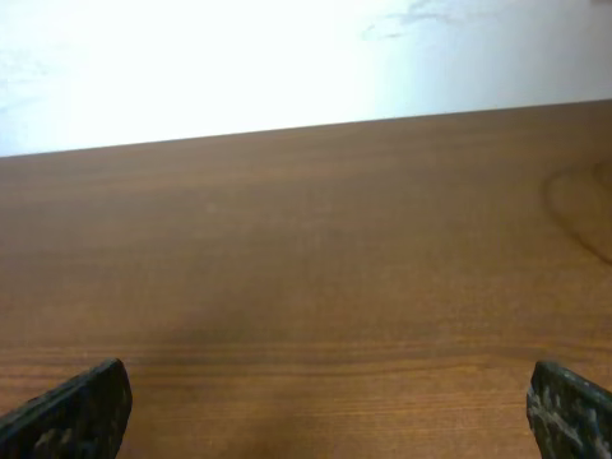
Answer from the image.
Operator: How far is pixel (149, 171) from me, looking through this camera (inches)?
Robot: 22.2
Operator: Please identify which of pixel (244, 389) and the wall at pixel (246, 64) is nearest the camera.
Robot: pixel (244, 389)
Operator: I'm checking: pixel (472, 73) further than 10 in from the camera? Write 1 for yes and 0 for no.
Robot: 1
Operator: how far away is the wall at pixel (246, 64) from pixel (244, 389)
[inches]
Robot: 17.4
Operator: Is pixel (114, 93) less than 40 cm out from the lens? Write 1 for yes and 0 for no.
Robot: 0
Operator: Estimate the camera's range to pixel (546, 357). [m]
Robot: 0.262
